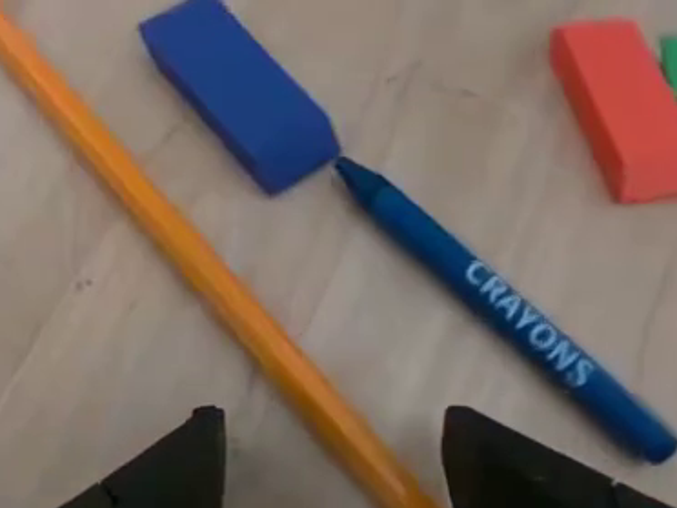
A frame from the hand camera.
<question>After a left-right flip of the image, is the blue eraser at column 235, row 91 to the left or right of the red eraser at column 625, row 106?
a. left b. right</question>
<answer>b</answer>
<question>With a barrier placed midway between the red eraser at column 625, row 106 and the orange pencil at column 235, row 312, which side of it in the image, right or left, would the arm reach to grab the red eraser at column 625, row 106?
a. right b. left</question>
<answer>a</answer>
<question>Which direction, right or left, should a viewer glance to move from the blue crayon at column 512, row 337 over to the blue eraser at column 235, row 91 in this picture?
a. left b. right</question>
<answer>a</answer>
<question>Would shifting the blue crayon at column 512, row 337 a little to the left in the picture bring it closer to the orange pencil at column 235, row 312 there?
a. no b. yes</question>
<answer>b</answer>
